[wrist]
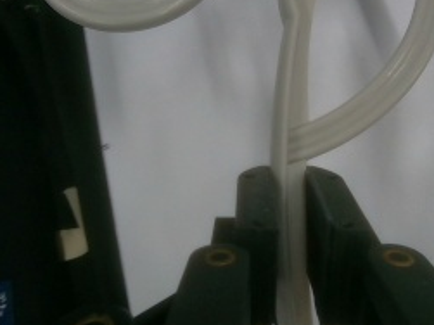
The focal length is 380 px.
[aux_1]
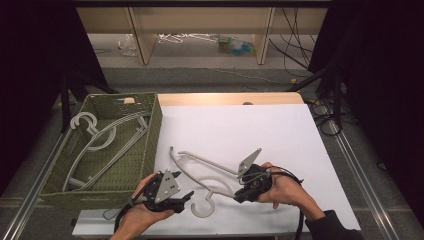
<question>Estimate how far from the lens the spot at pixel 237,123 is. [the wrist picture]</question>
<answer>Approximately 165 mm.</answer>
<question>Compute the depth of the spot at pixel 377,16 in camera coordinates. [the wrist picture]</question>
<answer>Approximately 155 mm.</answer>
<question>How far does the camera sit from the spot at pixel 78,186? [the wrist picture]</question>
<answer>Approximately 250 mm.</answer>
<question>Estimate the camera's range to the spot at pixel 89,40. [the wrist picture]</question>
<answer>Approximately 202 mm.</answer>
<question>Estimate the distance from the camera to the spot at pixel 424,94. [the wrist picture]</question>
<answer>Approximately 142 mm.</answer>
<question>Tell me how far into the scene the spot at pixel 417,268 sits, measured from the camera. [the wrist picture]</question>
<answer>Approximately 62 mm.</answer>
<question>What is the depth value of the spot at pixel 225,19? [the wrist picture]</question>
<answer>Approximately 179 mm.</answer>
